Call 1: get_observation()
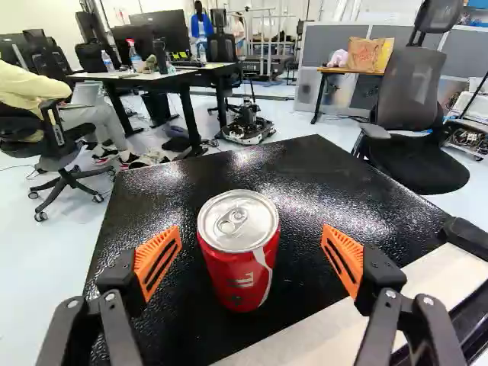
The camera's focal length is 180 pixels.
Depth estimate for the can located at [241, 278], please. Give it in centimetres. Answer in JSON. {"estimate_cm": 12.5}
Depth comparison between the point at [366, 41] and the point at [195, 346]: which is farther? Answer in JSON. {"estimate": "point at [366, 41]"}
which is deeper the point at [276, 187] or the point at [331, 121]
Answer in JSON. {"estimate": "point at [331, 121]"}
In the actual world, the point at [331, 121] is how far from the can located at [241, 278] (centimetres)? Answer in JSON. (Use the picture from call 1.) {"estimate_cm": 324.4}
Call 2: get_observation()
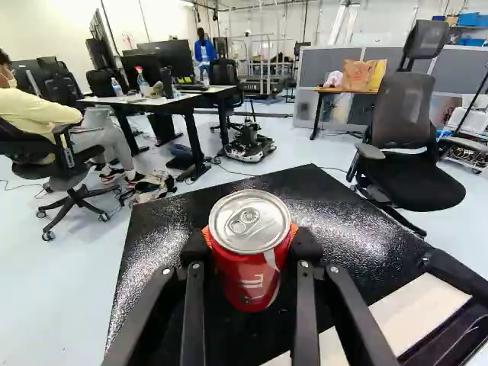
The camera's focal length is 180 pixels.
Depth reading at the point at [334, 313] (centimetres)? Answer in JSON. {"estimate_cm": 11.4}
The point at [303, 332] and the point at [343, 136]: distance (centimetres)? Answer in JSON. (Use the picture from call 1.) {"estimate_cm": 269.1}
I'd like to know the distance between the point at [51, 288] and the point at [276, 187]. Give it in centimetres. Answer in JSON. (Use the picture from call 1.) {"estimate_cm": 138.4}
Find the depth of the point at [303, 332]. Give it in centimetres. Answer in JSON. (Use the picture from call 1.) {"estimate_cm": 15.2}
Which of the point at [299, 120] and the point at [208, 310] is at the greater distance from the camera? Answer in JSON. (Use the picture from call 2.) {"estimate": "point at [299, 120]"}
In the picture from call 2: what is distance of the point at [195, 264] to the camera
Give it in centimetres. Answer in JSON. {"estimate_cm": 12.3}
